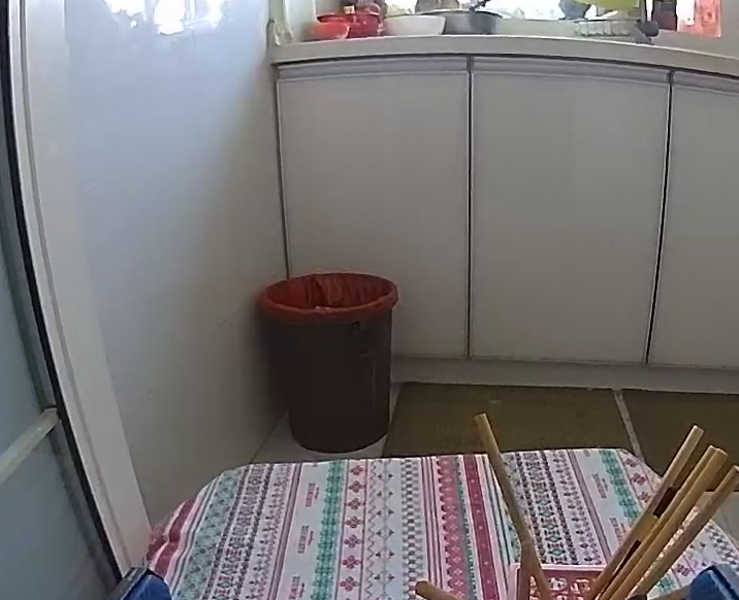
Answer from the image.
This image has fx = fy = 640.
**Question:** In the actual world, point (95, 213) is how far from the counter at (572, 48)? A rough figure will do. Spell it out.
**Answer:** Three feet

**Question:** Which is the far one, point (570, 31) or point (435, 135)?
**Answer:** Point (570, 31)

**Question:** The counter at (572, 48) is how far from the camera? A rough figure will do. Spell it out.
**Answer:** Four feet

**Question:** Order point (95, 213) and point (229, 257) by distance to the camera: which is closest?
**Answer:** Point (95, 213)

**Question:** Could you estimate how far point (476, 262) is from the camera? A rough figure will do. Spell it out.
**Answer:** Four feet

